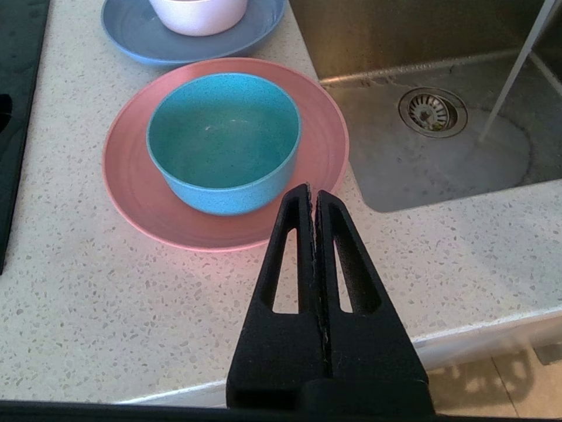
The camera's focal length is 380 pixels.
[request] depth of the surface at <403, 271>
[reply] The surface at <403, 271> sits about 28.6 cm away.
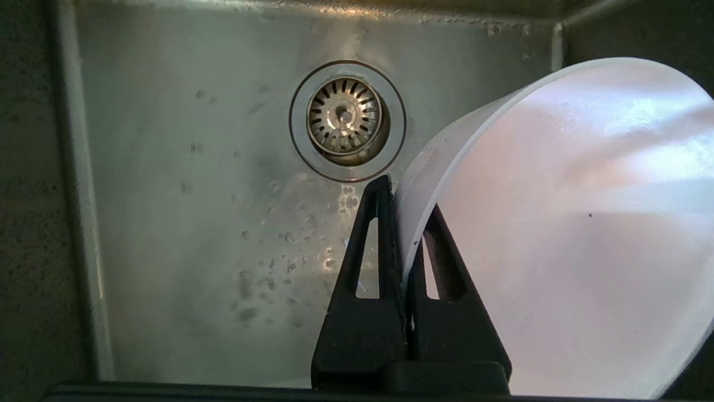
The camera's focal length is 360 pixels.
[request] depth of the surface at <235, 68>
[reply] The surface at <235, 68> sits about 32.5 cm away.
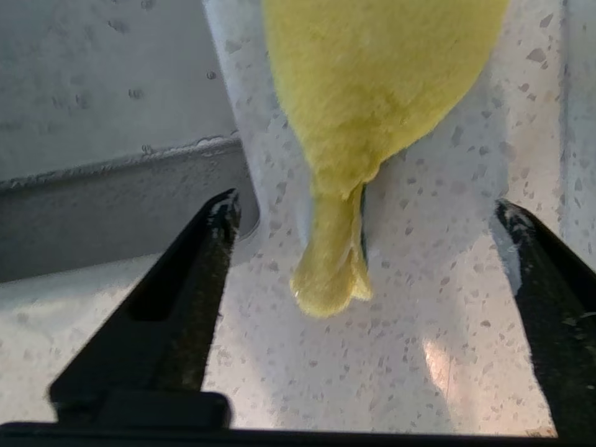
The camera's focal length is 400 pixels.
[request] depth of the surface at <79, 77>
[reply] The surface at <79, 77> sits about 33.1 cm away.
